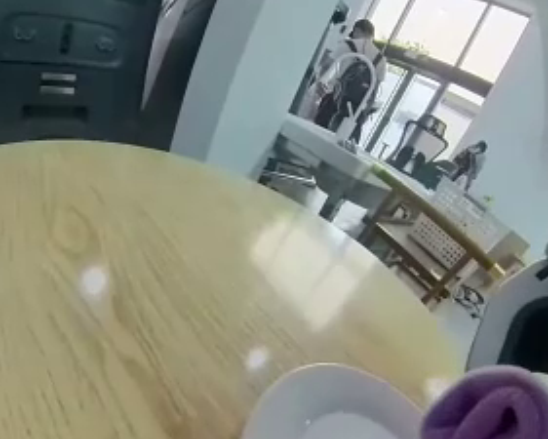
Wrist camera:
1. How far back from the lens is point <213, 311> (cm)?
17.8 cm
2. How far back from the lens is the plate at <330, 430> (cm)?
12.4 cm
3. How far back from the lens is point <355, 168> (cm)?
70.9 cm
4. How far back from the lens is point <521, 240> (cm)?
379.0 cm
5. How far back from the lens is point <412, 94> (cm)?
512.3 cm
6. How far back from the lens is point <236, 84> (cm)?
73.9 cm
